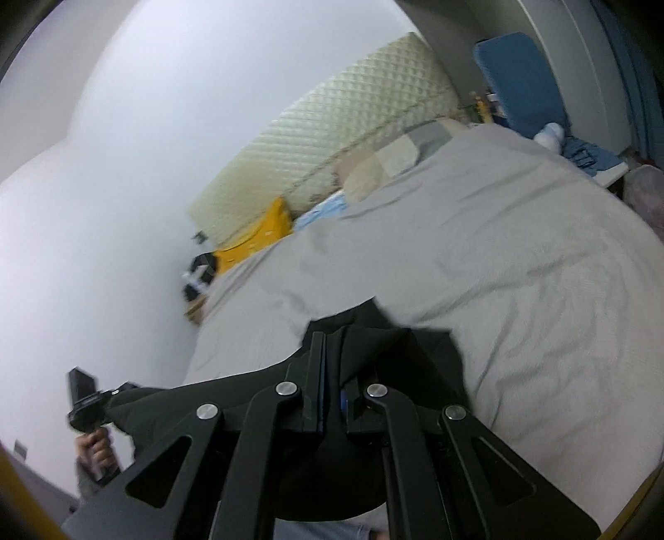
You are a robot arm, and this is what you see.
the surface at (x=346, y=420) distance from lens: 0.07 m
camera-nearest of the surface at (x=174, y=190) and the surface at (x=486, y=269): the surface at (x=486, y=269)
camera-to-surface at (x=225, y=229) distance: 1.53 m
the surface at (x=426, y=413) z distance from camera: 0.07 m
d(the surface at (x=346, y=420), the surface at (x=225, y=229)): 1.64 m
the surface at (x=248, y=132) range from camera: 1.21 m
distance camera to the surface at (x=241, y=163): 1.26 m
